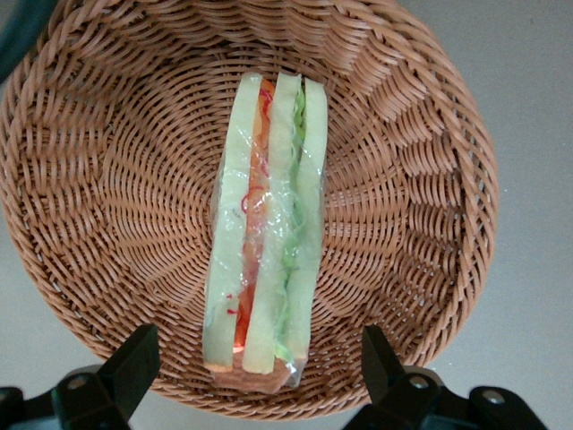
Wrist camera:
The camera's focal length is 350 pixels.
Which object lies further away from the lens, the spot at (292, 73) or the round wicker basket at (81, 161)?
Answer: the round wicker basket at (81, 161)
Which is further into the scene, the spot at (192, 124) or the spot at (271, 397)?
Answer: the spot at (271, 397)
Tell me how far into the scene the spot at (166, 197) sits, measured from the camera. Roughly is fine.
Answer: 24 centimeters
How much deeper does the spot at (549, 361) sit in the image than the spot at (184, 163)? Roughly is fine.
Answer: 4 centimeters
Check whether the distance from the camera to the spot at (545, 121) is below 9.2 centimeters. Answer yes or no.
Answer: no
